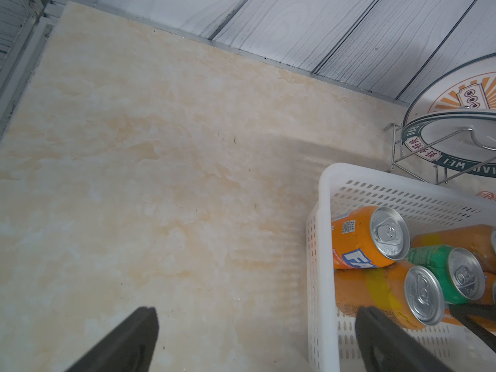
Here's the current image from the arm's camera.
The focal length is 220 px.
If the camera image were mistakenly flipped horizontally, would the orange can located at (370, 237) appear to the left or right of the gripper?
Left
To drop the white basket located at (433, 207) out of the shot soonest, which way should the camera pan, left or right?
Left
Trimming one side off the image so that the orange can located at (370, 237) stays in, which side goes, the right or left?
Left
Which half of the picture would contain the part of the white basket located at (433, 207), right or left, after a flip that keeps the left and right edges where they are?
Right
